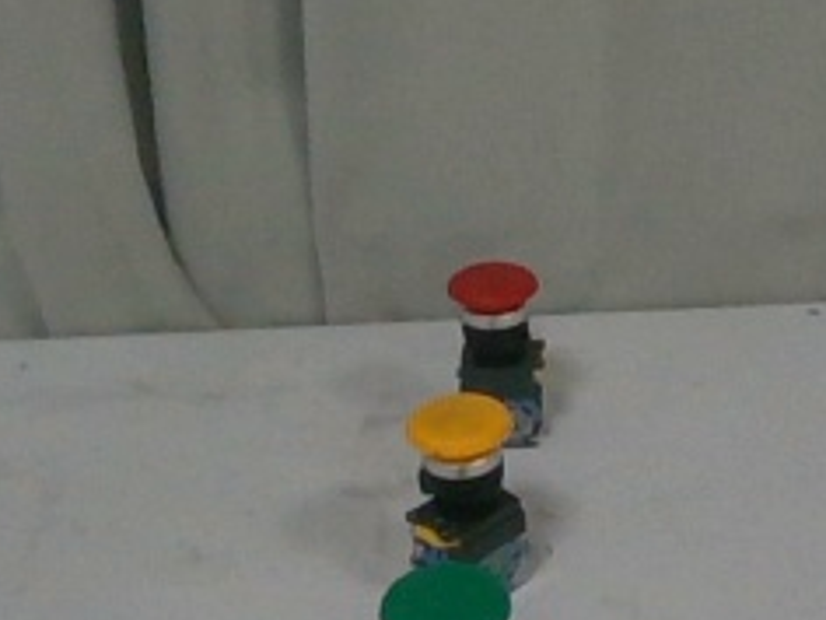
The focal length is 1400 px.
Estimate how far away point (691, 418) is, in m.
0.634
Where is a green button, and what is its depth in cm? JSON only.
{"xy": [446, 607], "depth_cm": 40.3}
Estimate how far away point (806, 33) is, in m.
0.622
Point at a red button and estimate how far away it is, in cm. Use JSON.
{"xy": [495, 285], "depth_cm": 58.5}
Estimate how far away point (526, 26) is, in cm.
61.2
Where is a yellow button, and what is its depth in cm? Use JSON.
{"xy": [463, 425], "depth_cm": 48.9}
